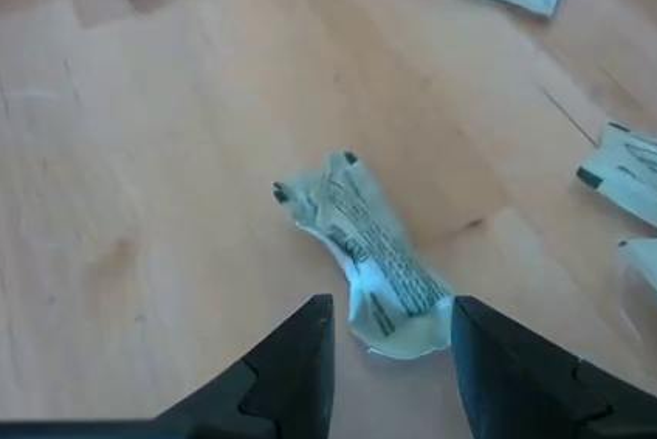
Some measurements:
[INFO] alignment offset from the gripper axis to the crinkled packet at (333,200): left: 0.014 m, up: 0.020 m
[INFO] the crinkled packet at (333,200) along-axis distance ahead of gripper: 0.019 m
